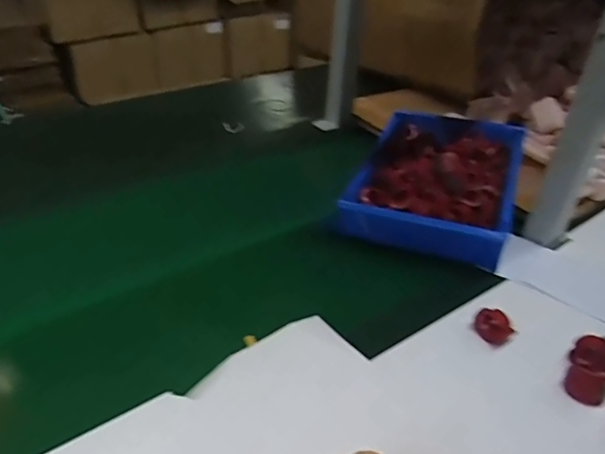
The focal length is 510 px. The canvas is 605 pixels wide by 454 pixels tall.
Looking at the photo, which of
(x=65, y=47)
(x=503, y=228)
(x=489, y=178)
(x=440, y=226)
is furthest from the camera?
(x=65, y=47)

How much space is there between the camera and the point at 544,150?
31.98 inches

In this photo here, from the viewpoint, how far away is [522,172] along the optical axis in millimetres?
788

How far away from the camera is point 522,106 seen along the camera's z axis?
2.903 ft

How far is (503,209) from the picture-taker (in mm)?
690

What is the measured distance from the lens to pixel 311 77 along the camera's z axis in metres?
1.513

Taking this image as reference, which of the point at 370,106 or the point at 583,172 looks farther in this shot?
the point at 370,106

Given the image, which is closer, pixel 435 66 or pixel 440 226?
pixel 440 226

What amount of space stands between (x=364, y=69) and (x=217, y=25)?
1.832m

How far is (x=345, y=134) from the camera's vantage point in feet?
3.163

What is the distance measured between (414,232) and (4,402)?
47.74 inches

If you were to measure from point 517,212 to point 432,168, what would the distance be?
0.136 metres

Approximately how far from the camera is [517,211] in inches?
28.25

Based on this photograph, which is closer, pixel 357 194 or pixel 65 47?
pixel 357 194

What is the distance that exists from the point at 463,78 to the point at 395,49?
5.94 inches

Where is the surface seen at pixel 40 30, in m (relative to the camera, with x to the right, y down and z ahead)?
(-1.162, -0.872, 2.263)

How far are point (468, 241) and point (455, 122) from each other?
0.909ft

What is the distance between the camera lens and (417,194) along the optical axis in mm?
687

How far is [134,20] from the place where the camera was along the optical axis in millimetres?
2470

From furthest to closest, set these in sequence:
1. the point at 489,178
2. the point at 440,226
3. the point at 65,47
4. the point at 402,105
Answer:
1. the point at 65,47
2. the point at 402,105
3. the point at 489,178
4. the point at 440,226

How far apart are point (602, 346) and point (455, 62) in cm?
61.3

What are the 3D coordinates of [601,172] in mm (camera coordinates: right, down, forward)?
(447, -82, 762)

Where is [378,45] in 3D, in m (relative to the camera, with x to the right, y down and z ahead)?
(0.155, -0.370, 1.039)
